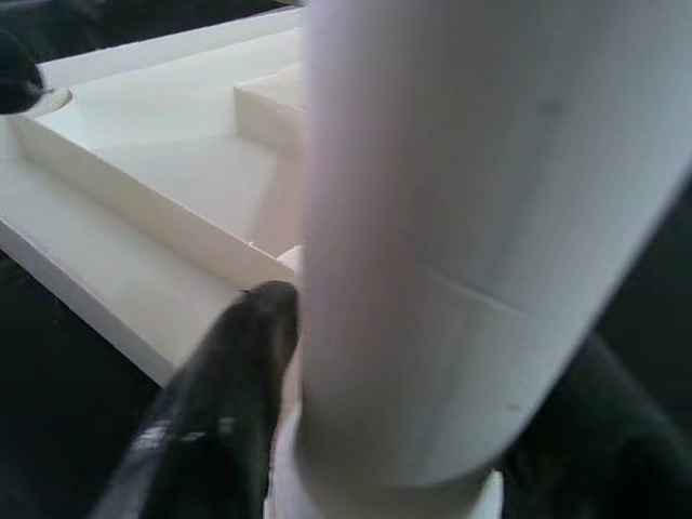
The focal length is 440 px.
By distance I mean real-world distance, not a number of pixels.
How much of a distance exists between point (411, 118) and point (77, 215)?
0.214 meters

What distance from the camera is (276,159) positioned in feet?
0.986

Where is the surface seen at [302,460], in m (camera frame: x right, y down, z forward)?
(-0.007, 0.034, 0.070)

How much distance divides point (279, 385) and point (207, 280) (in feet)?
0.429

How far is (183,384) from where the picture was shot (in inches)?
2.40

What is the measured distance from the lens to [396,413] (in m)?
0.056

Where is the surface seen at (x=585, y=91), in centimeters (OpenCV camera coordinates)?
(2.6, -1.7, 4.6)

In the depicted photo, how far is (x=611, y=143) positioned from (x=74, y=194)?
249 millimetres

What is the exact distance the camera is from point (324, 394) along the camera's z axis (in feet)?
0.207

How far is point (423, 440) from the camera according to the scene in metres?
0.058

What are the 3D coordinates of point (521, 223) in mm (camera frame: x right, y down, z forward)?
(21, -4, 52)

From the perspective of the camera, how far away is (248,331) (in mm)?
68

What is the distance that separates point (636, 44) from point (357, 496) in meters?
0.067

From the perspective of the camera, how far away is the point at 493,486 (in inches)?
2.56

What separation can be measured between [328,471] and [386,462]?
0.037 ft

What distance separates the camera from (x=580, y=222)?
0.052m

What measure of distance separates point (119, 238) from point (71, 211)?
1.42 inches

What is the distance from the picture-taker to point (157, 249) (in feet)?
0.657
